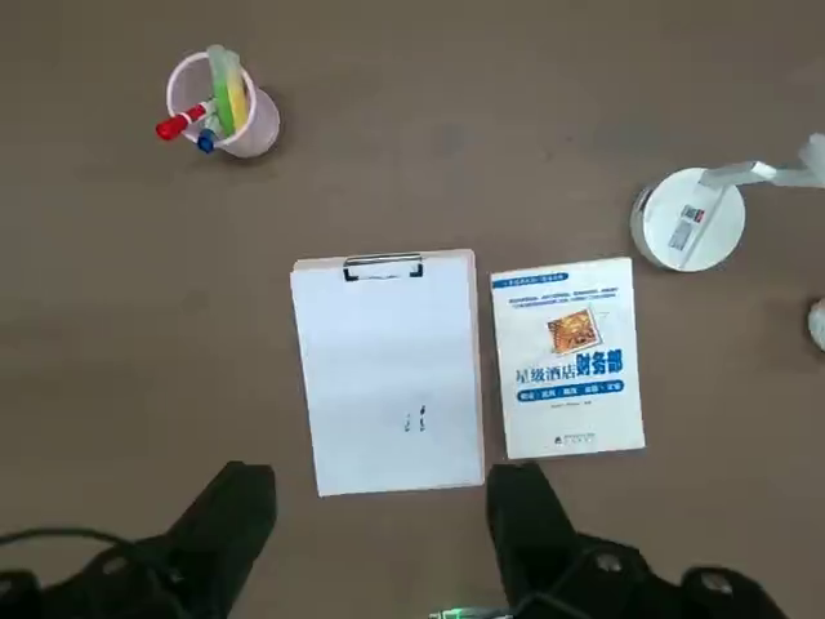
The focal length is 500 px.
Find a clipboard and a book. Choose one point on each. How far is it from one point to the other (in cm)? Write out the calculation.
Clipboard: at (384, 370), depth ≈ 62.8 cm
Book: at (566, 357), depth ≈ 61.3 cm
Gap in the image plane ≈ 22.5 cm
Depth gap = 62.8 - 61.3 = 1.5 cm
Straight-line distance = sqrt(gap in the image plane^2 + depth gap^2) = sqrt(22.5^2 + 1.5^2) = 22.5 cm
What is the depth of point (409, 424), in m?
0.639
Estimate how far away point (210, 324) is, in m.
0.628
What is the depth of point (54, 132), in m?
0.595
